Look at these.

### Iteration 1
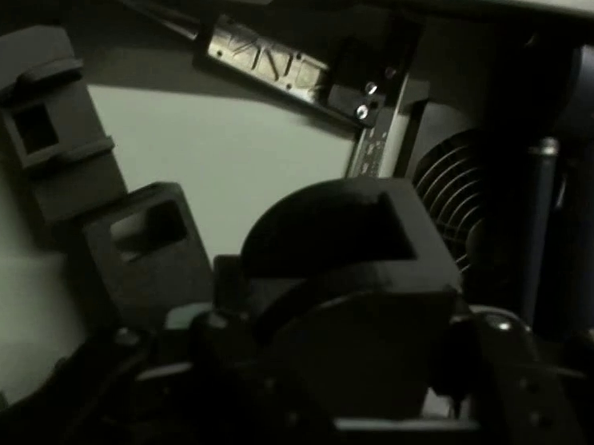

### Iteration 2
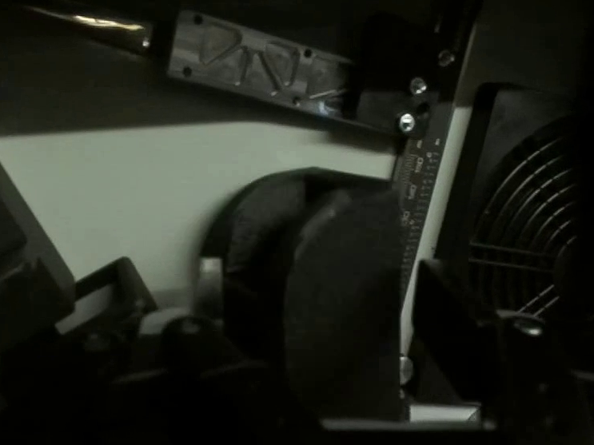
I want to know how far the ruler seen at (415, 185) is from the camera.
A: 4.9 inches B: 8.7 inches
B
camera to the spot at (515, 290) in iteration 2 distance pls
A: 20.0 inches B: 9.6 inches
B
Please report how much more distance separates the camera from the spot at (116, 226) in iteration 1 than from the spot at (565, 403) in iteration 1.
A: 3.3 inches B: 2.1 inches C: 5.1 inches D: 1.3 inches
C
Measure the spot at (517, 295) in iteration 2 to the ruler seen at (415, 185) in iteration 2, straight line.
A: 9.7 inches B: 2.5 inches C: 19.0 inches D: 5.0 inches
B
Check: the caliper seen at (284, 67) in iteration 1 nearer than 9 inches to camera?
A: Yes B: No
B
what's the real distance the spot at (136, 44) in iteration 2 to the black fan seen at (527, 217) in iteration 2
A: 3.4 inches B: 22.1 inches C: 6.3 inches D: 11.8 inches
C
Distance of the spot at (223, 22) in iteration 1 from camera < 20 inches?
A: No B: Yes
B
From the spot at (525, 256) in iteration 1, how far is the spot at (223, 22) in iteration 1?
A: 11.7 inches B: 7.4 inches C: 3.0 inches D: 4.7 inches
B
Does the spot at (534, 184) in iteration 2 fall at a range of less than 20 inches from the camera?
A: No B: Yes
B
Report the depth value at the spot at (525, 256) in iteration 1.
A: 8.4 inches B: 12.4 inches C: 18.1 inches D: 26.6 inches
B
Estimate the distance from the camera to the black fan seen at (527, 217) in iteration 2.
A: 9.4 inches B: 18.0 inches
A
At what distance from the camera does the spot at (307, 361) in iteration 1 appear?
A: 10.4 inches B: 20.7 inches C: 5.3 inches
C
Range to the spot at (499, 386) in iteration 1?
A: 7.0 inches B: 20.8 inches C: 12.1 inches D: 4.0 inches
D
